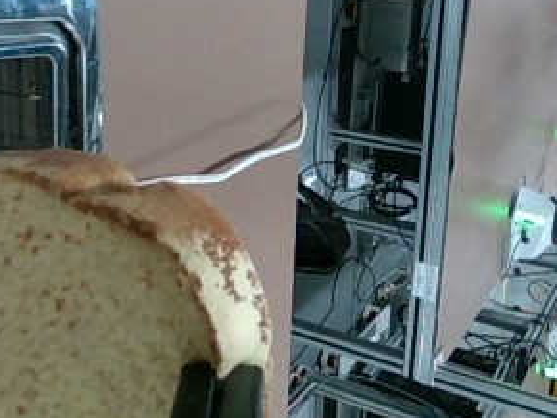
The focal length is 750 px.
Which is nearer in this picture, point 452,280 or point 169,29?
point 169,29

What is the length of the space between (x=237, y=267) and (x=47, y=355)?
2.20 inches

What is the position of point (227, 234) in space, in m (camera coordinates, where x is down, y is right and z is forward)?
(0.005, -0.011, 0.163)

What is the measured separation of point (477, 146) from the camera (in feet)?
5.242

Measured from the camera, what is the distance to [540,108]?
209.3cm

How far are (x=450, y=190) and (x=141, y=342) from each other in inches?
53.86

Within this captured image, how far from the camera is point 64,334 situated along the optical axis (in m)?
0.175

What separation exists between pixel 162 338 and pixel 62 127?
0.178 meters

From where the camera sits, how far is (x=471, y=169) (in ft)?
5.212

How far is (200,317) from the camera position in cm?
15.0

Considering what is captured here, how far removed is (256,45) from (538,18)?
53.17 inches

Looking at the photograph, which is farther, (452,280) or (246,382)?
(452,280)

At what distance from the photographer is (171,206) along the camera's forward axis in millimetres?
164

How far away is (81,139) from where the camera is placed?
0.319 metres

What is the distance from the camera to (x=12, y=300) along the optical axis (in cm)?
18.4

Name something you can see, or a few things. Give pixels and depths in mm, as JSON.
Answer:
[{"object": "speckled brown bread", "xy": [25, 313], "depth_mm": 182}]

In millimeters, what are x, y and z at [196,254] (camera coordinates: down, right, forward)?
(9, -17, 154)

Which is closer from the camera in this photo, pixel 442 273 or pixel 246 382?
pixel 246 382
